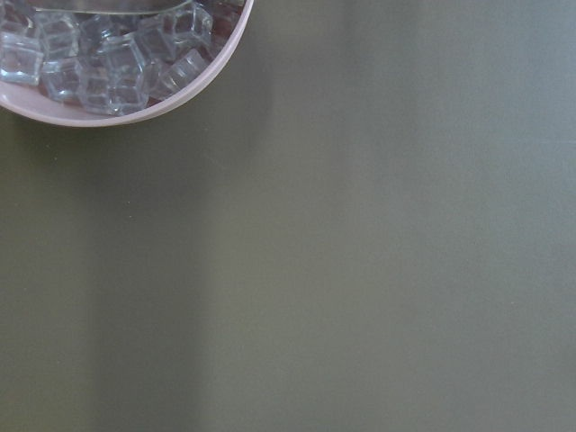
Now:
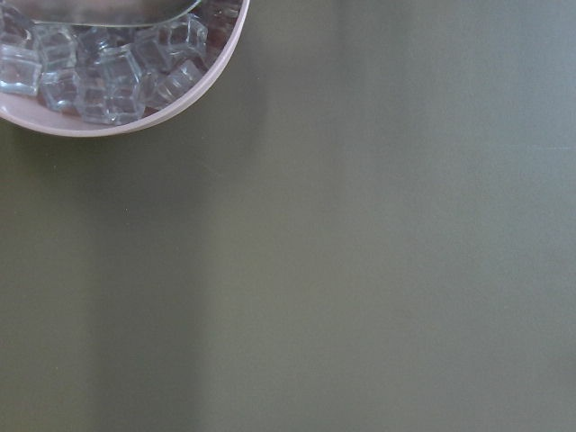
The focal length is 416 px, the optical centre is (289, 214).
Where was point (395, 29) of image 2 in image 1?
[403, 19]
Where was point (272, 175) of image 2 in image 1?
[276, 168]
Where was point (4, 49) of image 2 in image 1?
[4, 37]
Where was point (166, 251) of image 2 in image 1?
[169, 244]
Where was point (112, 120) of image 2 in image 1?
[115, 110]
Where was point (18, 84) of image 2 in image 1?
[19, 73]
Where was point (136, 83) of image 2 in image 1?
[139, 72]
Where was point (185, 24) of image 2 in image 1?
[191, 12]
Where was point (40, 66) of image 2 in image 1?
[41, 54]
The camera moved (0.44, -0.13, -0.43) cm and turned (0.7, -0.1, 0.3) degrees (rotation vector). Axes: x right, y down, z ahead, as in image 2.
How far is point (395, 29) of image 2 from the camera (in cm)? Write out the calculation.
In image 1: (403, 19)
Lens distortion: small
Corrected for the turn = (403, 19) rotated by (-0.7, 0.1, -0.3) degrees = (402, 24)
Shift in x = 402 - 395 = 7 px, too small to triangulate
Depth by eye ≈ 33.2 cm
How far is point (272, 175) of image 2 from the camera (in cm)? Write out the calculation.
In image 1: (276, 168)
Lens distortion: small
Corrected for the turn = (276, 168) rotated by (-0.7, 0.1, -0.3) degrees = (277, 173)
Shift in x = 277 - 272 = 5 px, too small to triangulate
Depth by eye ≈ 33.6 cm
